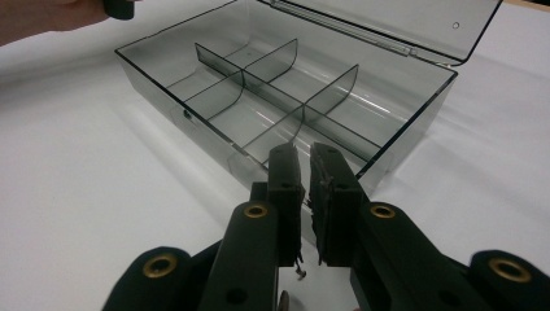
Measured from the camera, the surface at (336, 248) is 8 centimetres away.
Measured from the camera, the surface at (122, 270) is 14 centimetres away.
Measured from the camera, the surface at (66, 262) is 14 centimetres away.
